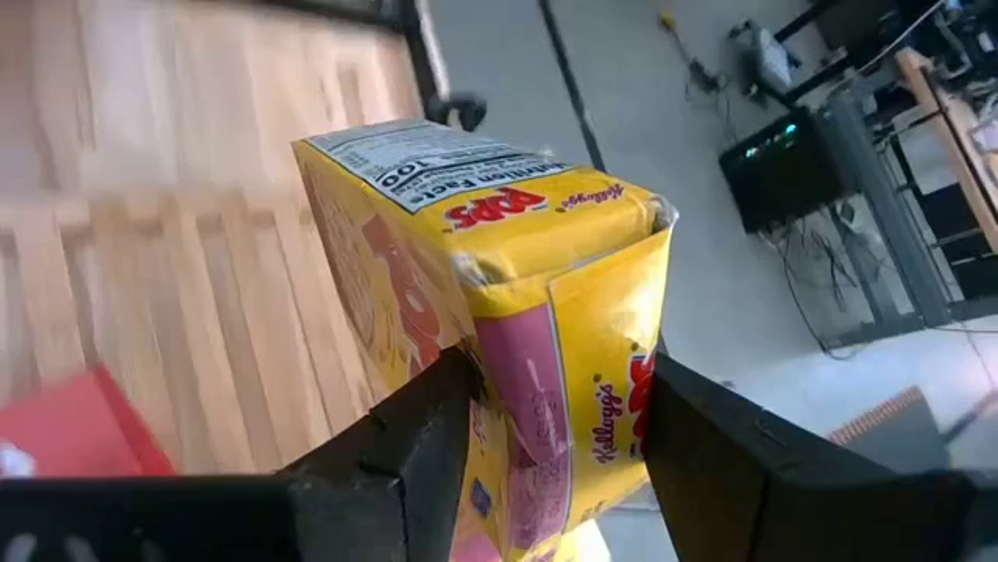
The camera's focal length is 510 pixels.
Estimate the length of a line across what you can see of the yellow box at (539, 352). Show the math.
Physical size ≈ 8.9 cm
Edges: (469, 135), (592, 515)
Size in pixels = √((592 - 469)² + (515 - 135)²) = 399 px
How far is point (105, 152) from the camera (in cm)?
40.2
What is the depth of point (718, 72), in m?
3.130
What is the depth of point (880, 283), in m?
2.578
